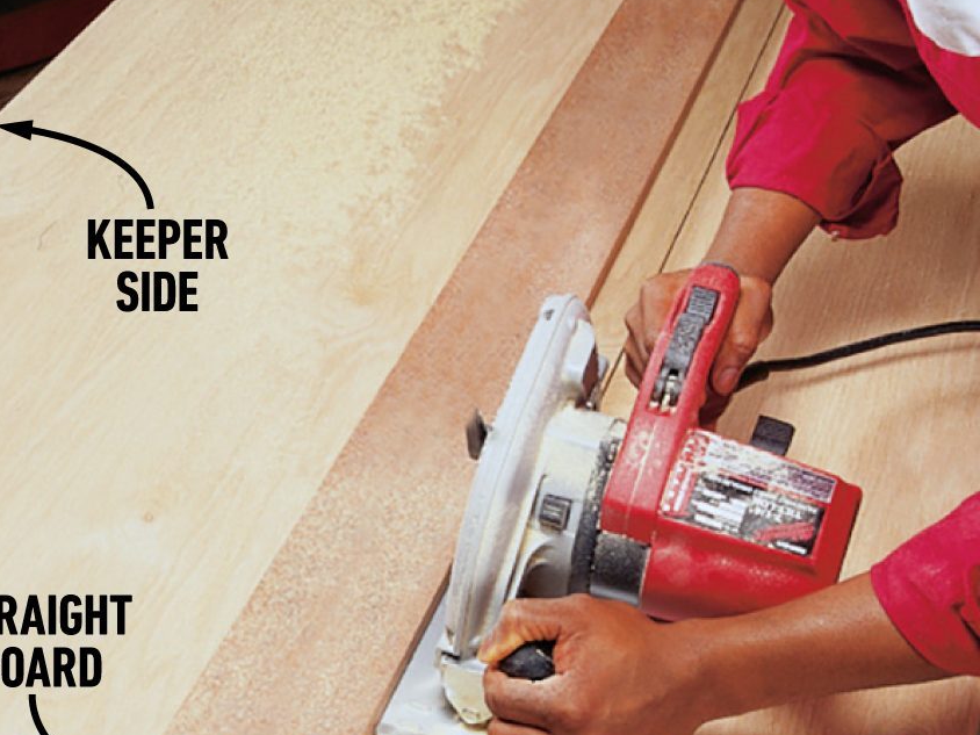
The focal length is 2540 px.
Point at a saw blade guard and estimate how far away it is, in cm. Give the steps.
Location: (513, 487)
Edges: (455, 708), (576, 298)
Apparent size = sqrt((576 - 455)**2 + (708 - 298)**2) = 427 px
Real size ~ 21.8 cm
Distance = focal length * real size / apparent size = 2540 * 21.8 / 427 = 129.7 cm
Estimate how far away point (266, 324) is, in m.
1.57
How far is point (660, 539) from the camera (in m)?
1.29
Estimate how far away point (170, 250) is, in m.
1.62
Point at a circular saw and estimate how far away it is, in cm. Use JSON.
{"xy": [611, 519], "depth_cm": 128.9}
